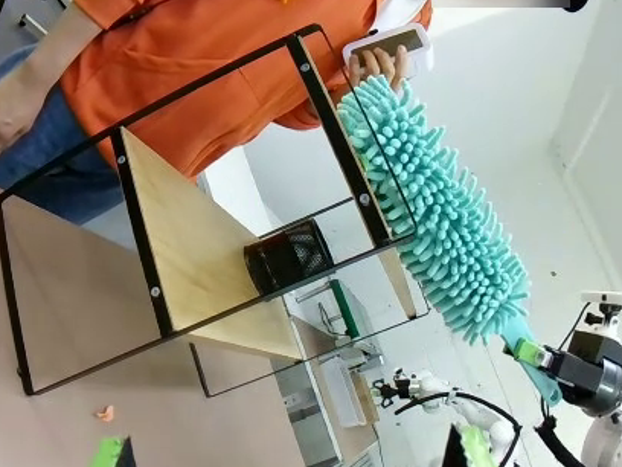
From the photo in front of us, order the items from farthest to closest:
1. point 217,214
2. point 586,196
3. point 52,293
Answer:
point 586,196
point 217,214
point 52,293

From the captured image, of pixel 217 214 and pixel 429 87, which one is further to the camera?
pixel 429 87

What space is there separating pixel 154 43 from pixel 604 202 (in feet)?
10.317

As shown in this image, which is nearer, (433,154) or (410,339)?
(433,154)

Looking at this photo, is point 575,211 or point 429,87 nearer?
point 429,87

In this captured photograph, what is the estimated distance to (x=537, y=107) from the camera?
2.878 m

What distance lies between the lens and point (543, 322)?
3.346m

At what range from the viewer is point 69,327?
536 millimetres

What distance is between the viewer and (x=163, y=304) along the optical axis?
0.406 metres

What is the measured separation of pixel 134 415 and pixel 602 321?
0.578 metres

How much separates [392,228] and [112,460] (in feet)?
1.310

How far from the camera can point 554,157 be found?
3.526 m

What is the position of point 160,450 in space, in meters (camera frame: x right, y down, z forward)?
(-0.177, 0.256, 0.600)

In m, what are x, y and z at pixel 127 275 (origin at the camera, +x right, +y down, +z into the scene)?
(-0.249, 0.054, 0.716)

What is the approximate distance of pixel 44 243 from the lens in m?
0.556

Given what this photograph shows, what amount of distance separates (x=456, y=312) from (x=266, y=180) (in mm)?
2203

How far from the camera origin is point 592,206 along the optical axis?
3.259 m

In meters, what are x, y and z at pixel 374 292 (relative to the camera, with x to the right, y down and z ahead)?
(0.394, 0.359, 3.383)

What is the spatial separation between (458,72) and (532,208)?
1.476 meters

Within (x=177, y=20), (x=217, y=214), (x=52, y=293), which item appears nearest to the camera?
(x=52, y=293)

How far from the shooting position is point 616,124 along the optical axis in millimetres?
2509

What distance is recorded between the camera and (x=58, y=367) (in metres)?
0.487

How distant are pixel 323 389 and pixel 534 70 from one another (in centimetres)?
185.4
